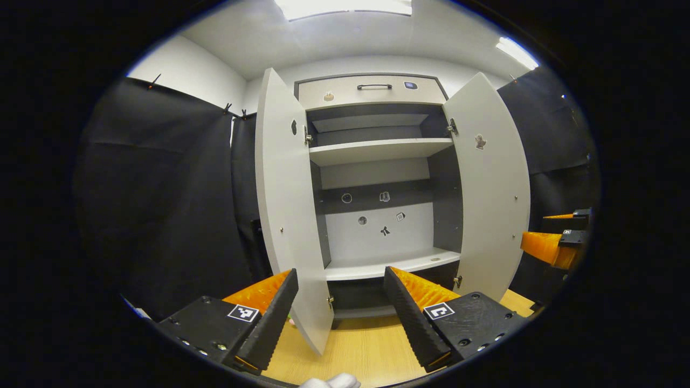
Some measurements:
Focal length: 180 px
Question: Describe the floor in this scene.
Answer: Light yellowish wood-look floor

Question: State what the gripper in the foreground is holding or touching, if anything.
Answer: The gripper is open and isn't holding anything.

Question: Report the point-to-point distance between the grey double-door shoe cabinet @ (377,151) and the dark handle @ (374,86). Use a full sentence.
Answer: The direct distance between the grey double-door shoe cabinet @ (377,151) and the dark handle @ (374,86) works out to 4.6 inches.

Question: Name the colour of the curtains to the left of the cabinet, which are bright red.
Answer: They're black, not red.

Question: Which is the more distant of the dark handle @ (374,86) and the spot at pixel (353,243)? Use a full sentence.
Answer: Seen from the camera, of the dark handle @ (374,86) and the spot at pixel (353,243) the further one is the spot at pixel (353,243).

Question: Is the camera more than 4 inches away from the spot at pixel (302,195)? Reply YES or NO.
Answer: YES

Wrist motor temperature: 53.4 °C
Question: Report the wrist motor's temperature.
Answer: 53.4 °C

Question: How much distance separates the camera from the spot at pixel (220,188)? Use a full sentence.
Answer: The spot at pixel (220,188) appears at a camera distance of 15.6 inches.

